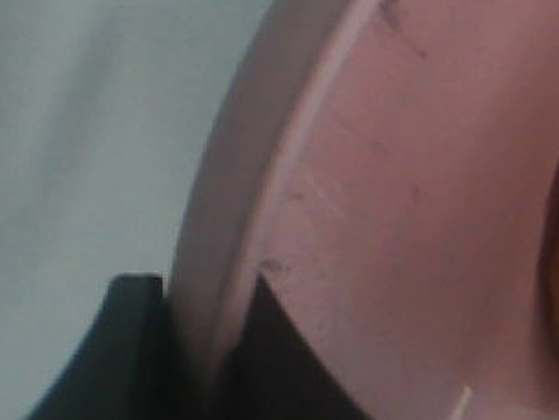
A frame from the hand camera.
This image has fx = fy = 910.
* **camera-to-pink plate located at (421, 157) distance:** 141 mm
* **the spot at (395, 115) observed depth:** 134 mm
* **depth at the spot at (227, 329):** 100 mm
